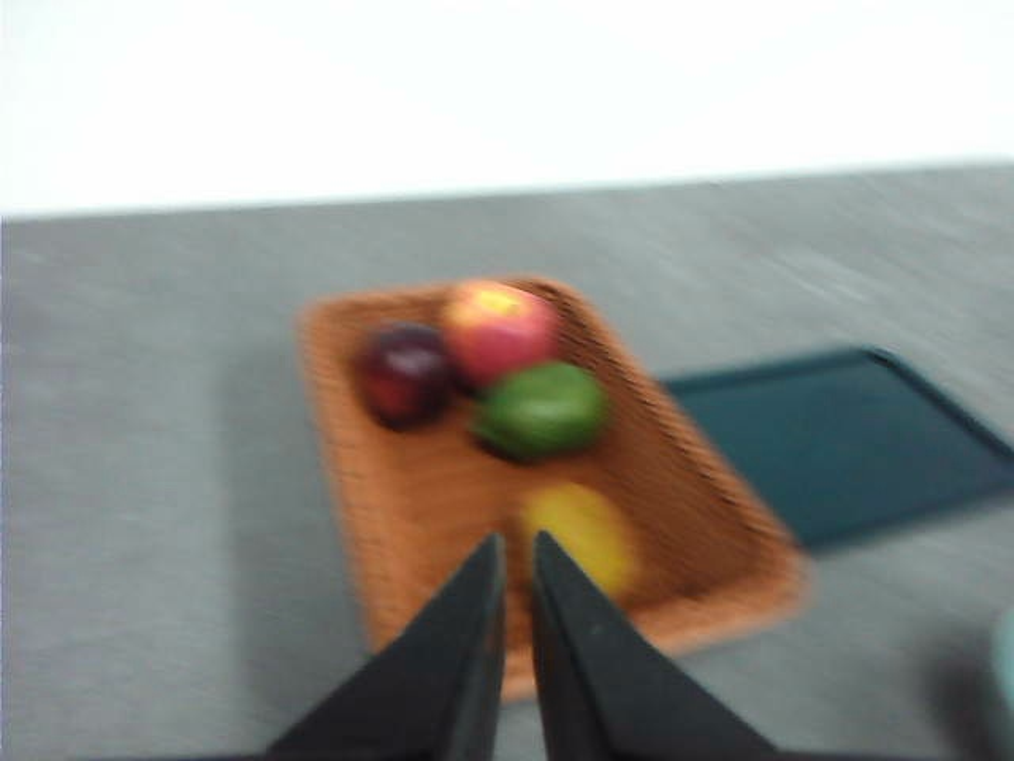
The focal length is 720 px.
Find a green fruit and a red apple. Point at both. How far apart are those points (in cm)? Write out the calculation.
Green fruit: pixel (544, 411), depth ≈ 41.8 cm
Red apple: pixel (501, 328), depth ≈ 44.6 cm
Gap in the image plane ≈ 5.6 cm
Depth gap = 44.6 - 41.8 = 2.8 cm
Total distance = √(gap in the image plane² + depth gap²) = √(5.6² + 2.8²) = 6.3 cm
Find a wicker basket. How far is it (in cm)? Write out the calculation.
Location: (420, 492)
Edges: (343, 519), (692, 426)
Size in pixels = √((692 - 343)² + (519 - 426)²) = 361 px
True size ≈ 19.4 cm
Distance = focal length · true size / size in pixels = 720 · 19.4 / 361 = 38.7 cm
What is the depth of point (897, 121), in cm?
94.4
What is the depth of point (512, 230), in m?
0.733
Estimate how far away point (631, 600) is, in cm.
37.1
